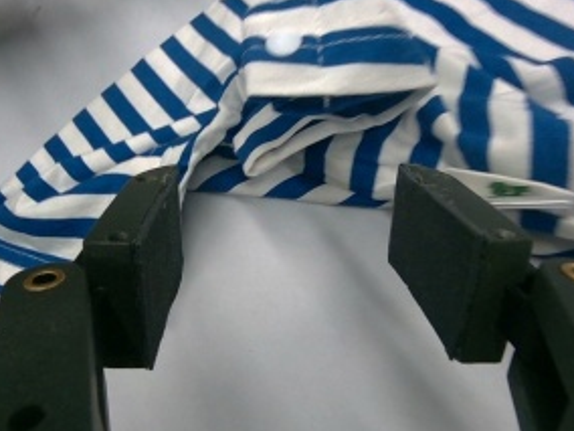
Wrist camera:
Query: The folded cloth at (x=334, y=98) vs the spot at (x=480, y=221): is the first one farther from the camera? Answer yes or no.
Result: yes
Query: What distance separates the spot at (x=235, y=148) from the camera? A rough figure will do.
Result: 165 mm
Query: Distance, the folded cloth at (x=334, y=98) to the spot at (x=188, y=314)? A rough figure will do.
Result: 95 mm
Query: Tell me the distance from the viewpoint to the spot at (x=65, y=148). A rough figure will do.
Result: 211 mm
Query: How far does the spot at (x=235, y=148) sit from the spot at (x=213, y=336)? A rough figure will do.
Result: 70 mm
